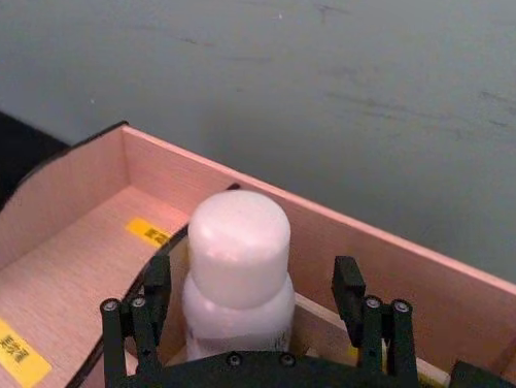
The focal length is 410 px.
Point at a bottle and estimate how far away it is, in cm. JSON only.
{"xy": [239, 297], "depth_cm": 13.6}
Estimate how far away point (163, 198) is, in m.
0.312
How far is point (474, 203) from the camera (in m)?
0.274
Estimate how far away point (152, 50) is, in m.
0.383
